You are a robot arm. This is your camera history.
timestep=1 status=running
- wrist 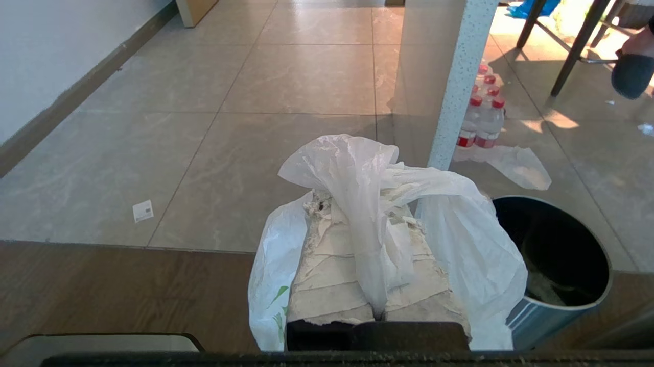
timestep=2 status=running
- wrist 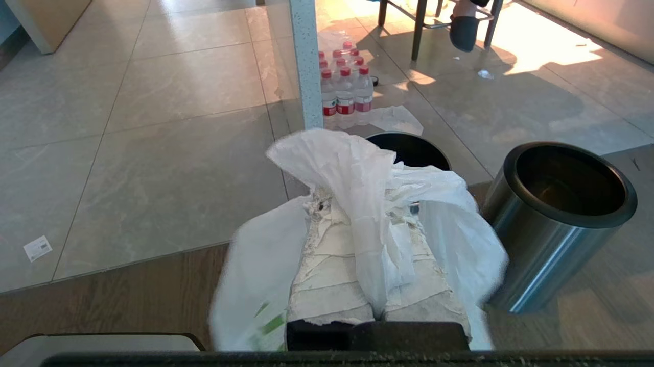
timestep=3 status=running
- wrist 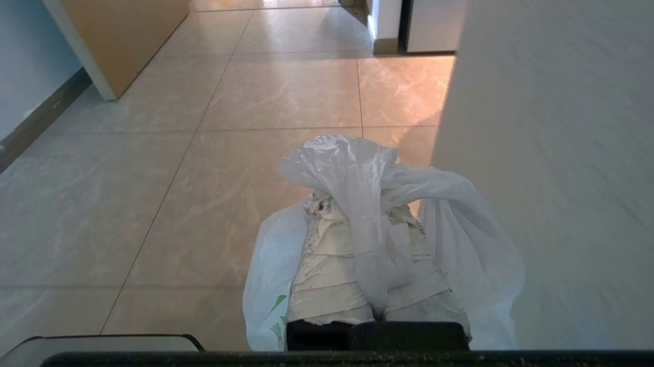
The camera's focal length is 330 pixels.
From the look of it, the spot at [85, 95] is 146.2 centimetres from the camera.
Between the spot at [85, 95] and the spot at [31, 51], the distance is 23.4 centimetres.
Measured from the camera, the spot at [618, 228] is 15.8 centimetres away.
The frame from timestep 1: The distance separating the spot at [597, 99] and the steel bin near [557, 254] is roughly 109.7 centimetres.
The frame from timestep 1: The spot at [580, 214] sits 94.1 centimetres from the camera.
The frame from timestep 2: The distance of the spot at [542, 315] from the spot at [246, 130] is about 106.3 centimetres.
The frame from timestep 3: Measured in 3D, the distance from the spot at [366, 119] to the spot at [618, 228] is 113.5 centimetres.
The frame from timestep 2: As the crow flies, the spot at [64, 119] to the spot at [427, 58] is 160.6 centimetres.
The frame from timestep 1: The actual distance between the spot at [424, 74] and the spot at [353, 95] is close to 72.3 centimetres.
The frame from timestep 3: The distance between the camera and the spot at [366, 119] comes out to 126.0 centimetres.
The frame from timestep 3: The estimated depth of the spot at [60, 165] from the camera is 115.0 centimetres.
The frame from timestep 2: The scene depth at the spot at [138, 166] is 112.1 centimetres.
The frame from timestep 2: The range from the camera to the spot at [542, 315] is 78.0 centimetres.
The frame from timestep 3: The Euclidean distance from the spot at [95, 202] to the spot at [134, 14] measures 102.4 centimetres.
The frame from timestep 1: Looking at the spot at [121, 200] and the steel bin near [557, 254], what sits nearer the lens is the steel bin near [557, 254].
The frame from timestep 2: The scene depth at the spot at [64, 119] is 132.9 centimetres.
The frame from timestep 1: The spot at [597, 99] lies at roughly 133.0 centimetres from the camera.
